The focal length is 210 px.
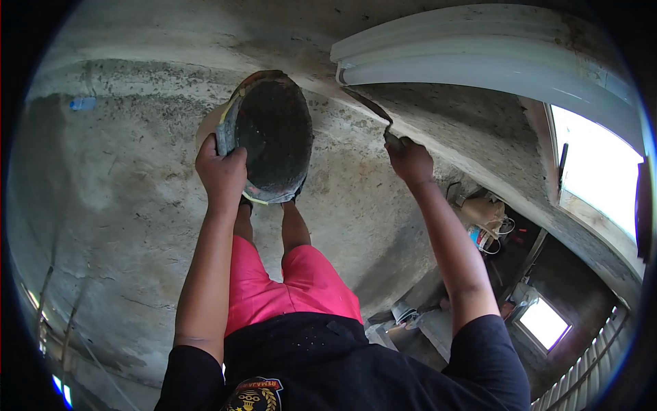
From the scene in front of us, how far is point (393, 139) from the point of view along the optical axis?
474 mm

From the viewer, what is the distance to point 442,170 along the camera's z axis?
146.1cm

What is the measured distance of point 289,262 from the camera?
714mm

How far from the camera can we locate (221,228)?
0.907 ft

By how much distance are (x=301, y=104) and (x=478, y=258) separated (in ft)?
1.722

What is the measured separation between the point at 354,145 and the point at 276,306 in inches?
38.57

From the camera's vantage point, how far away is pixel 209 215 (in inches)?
10.92

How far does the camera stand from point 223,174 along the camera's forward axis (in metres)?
0.267

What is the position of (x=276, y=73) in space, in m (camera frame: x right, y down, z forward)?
(-0.104, -0.270, 0.347)

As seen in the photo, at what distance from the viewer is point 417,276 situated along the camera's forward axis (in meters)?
2.131

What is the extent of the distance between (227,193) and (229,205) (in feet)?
0.063

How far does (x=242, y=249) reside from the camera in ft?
1.981

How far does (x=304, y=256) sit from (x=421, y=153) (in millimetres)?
498

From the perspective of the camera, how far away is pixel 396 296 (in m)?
2.091

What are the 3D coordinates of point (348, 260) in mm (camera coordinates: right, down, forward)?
(150, 385, 1562)

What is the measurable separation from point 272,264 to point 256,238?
0.218m

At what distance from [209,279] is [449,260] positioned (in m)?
0.403

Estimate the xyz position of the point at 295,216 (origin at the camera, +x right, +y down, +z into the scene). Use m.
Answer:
(-0.156, 0.031, 0.976)
